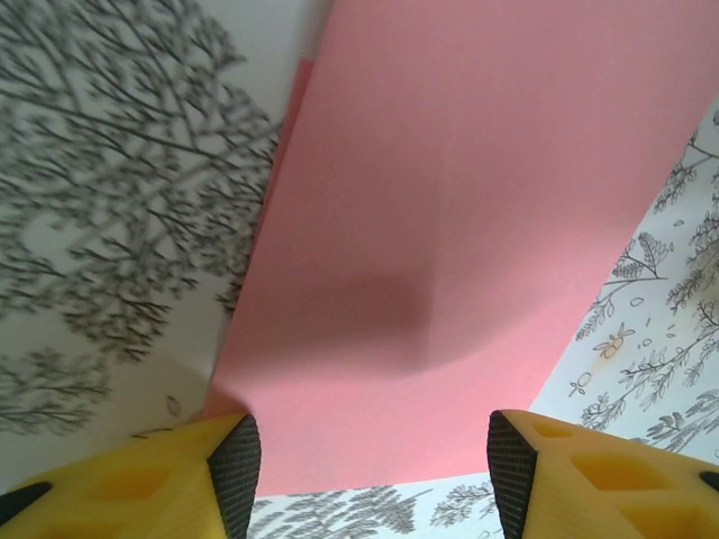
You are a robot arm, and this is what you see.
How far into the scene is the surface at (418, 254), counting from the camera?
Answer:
9.4 centimetres
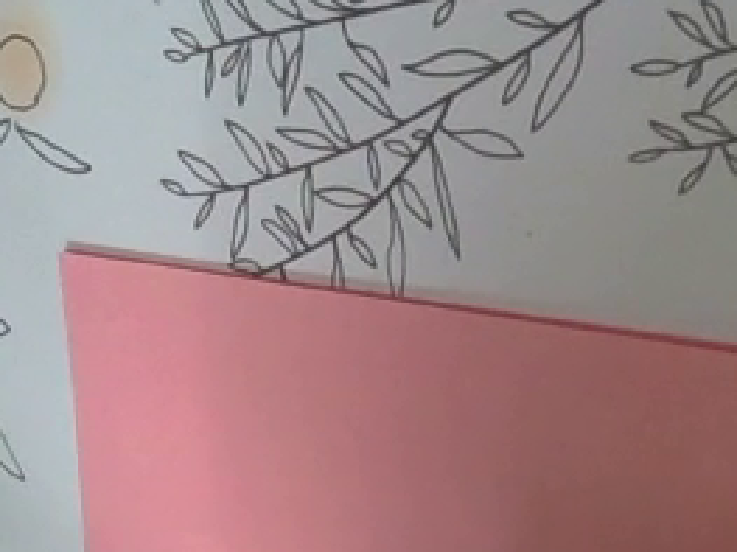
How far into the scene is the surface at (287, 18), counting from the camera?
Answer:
10.5 centimetres
